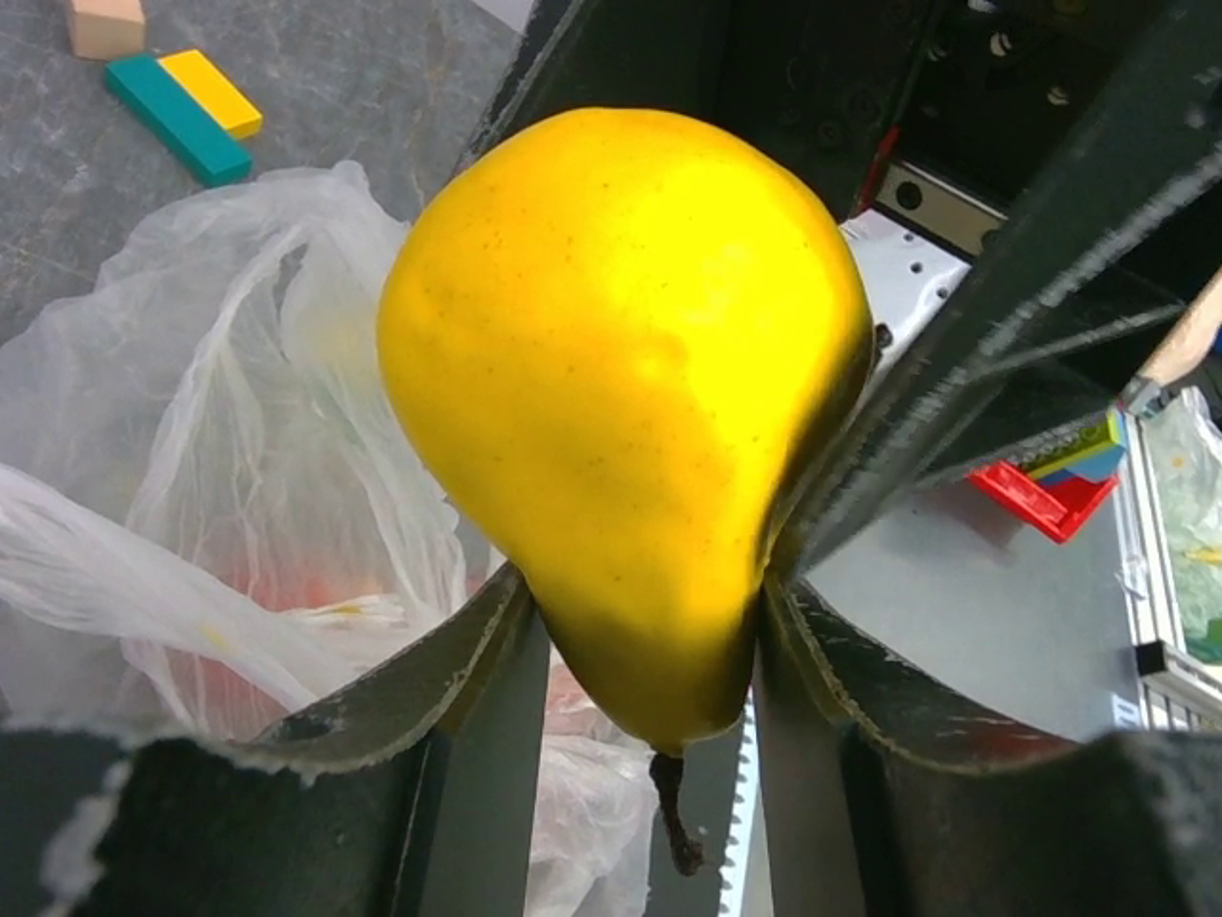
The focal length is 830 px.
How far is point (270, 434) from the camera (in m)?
0.27
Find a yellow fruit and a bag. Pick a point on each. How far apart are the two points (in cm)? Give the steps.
Yellow fruit: at (629, 335), depth ≈ 9.7 cm
Bag: at (180, 497), depth ≈ 24.9 cm
Gap across the image ≈ 14.4 cm
Depth gap = 24.9 − 9.7 = 15.2 cm
Total distance = √(gap across the image² + depth gap²) = √(14.4² + 15.2²) = 20.9 cm
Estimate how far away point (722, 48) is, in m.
0.17
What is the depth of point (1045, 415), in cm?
14.2
